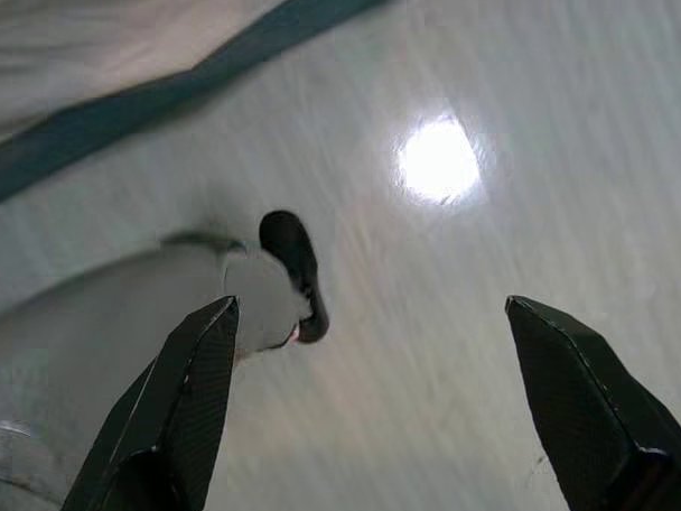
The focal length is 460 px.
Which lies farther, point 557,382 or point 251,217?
point 251,217

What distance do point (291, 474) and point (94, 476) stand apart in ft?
2.11

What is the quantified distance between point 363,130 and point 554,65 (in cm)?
26.1

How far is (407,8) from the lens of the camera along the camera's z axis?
0.57 m

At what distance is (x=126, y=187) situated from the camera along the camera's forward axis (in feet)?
1.97

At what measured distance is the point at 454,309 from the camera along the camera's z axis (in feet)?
2.03

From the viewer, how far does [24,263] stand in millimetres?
614

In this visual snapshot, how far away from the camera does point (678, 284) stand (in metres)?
0.62

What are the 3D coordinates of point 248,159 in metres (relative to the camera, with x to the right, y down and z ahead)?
(-0.123, -0.127, 0.597)

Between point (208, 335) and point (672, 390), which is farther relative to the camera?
point (672, 390)

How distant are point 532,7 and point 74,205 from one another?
656 millimetres

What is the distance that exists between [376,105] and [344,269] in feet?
0.72

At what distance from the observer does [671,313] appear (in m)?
0.62

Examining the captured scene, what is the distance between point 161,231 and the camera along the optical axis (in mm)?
608

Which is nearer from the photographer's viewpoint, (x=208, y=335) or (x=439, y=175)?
(x=208, y=335)

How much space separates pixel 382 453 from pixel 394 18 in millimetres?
588

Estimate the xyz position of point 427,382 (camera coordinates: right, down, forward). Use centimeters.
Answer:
(12.2, 17.8, 63.2)

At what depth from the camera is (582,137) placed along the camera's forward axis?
1.948 feet

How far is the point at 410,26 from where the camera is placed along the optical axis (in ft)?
1.89

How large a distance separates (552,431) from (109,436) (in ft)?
0.27

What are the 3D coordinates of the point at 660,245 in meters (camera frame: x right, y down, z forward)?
(0.434, -0.013, 0.612)
